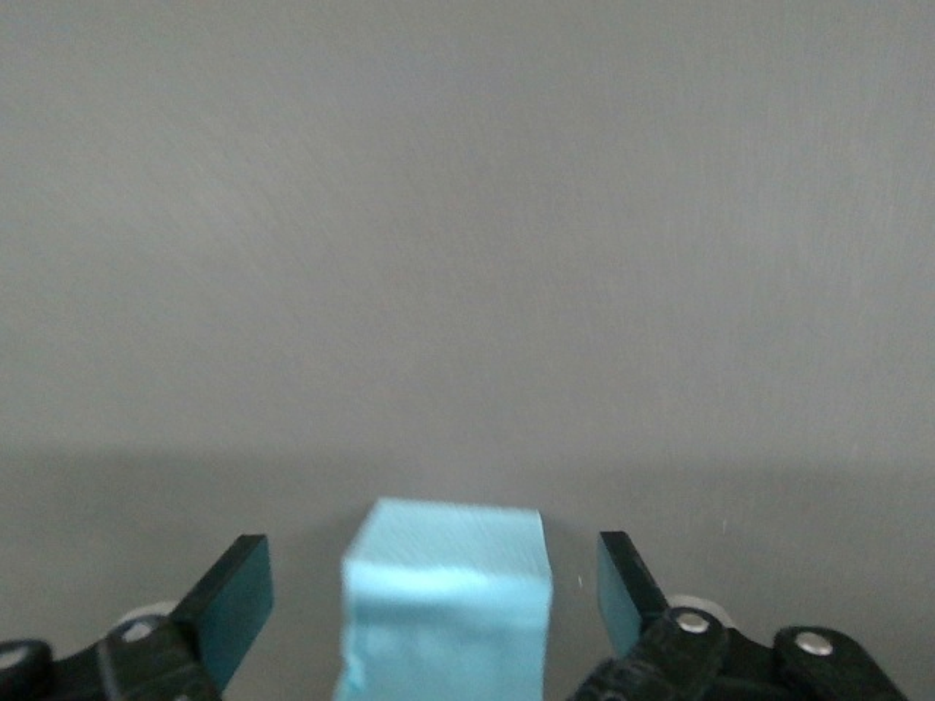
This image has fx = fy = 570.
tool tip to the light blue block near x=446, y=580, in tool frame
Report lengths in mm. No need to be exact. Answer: right: 3 millimeters, then down: 5 millimeters, then forward: 4 millimeters
